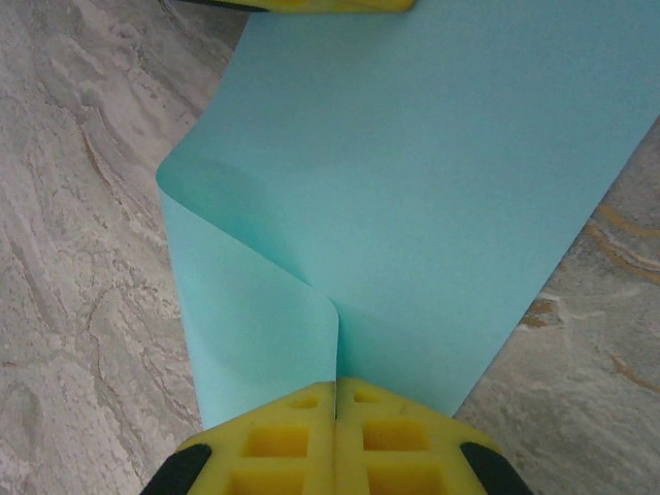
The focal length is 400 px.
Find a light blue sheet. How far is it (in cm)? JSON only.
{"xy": [410, 164], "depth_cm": 9.0}
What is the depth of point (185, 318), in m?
0.119
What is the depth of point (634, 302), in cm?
7.2
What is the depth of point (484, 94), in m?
0.083
